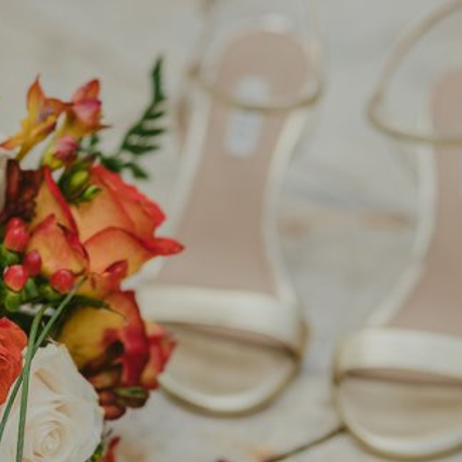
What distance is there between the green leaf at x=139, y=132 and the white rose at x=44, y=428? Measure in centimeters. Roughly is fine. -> 14 cm
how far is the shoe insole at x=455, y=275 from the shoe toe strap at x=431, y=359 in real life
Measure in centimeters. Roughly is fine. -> 7 cm
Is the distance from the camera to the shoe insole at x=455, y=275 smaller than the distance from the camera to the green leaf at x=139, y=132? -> no
